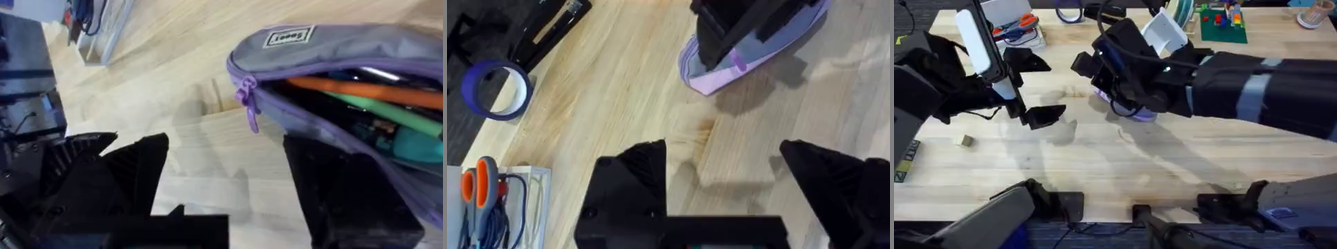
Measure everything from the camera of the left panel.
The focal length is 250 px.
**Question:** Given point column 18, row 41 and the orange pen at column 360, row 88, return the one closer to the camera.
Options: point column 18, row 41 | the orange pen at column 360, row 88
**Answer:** the orange pen at column 360, row 88

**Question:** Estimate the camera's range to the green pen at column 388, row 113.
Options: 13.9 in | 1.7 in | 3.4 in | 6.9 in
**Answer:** 6.9 in

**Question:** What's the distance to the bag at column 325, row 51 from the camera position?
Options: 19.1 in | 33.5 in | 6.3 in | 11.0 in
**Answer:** 6.3 in

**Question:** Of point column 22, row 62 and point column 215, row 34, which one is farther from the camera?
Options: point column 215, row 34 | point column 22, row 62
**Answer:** point column 22, row 62

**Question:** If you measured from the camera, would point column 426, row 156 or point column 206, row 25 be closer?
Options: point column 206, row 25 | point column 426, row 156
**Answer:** point column 426, row 156

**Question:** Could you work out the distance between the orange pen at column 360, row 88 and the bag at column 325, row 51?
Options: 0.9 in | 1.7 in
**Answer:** 1.7 in

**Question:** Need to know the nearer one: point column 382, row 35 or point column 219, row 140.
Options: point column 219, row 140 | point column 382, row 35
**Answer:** point column 382, row 35

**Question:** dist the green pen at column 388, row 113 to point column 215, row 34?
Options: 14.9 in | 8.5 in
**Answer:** 8.5 in

